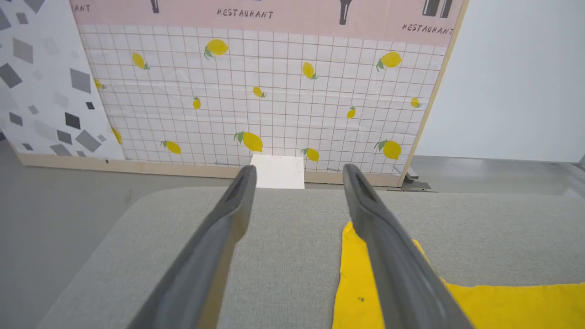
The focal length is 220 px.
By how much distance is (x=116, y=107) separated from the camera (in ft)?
2.763

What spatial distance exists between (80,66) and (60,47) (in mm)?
82

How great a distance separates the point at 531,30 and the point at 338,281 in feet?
4.240

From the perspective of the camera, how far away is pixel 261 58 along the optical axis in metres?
0.754

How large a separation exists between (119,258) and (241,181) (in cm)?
34.7

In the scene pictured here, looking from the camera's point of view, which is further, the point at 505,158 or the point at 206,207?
the point at 505,158

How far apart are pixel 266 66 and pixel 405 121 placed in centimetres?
57.6

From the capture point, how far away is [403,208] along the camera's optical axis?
0.422 meters

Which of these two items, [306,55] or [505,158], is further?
[505,158]

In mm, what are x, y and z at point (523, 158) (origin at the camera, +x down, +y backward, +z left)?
(11, -1194, -1313)

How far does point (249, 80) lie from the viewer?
2.602 ft

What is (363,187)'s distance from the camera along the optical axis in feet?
0.297

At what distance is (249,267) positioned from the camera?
0.303m

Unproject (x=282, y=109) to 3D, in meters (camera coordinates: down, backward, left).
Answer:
(-0.181, -0.852, 0.034)

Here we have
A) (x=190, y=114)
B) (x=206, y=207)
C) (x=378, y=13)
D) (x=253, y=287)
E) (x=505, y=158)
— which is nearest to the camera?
(x=253, y=287)

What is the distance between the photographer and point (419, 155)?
1175 mm

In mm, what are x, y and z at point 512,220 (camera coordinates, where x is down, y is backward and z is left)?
(122, -404, -421)

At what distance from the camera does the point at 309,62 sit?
763 mm

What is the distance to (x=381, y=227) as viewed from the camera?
0.072 meters

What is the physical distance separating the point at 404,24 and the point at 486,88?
61.4cm

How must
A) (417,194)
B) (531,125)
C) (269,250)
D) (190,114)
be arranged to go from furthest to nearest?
1. (531,125)
2. (190,114)
3. (417,194)
4. (269,250)

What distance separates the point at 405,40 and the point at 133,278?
3.009 ft

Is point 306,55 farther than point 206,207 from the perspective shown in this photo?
Yes
